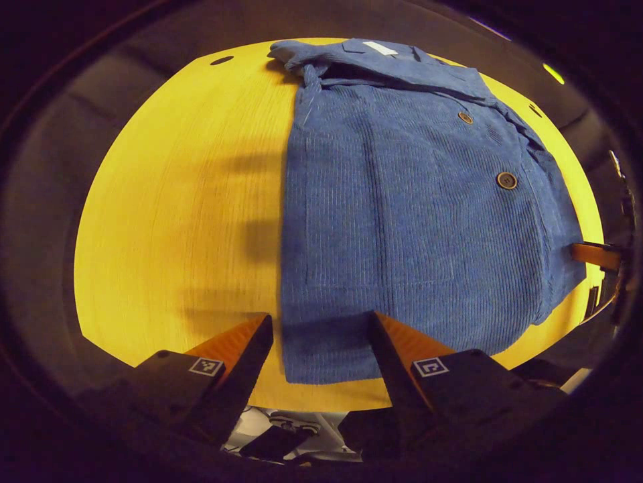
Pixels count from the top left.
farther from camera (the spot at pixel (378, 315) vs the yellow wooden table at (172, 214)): The yellow wooden table at (172, 214)
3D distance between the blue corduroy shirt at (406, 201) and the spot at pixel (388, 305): 9.5 centimetres
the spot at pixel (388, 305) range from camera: 14.7 centimetres
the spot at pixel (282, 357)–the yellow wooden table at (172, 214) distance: 17.8 centimetres
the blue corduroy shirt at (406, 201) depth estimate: 16.4 centimetres
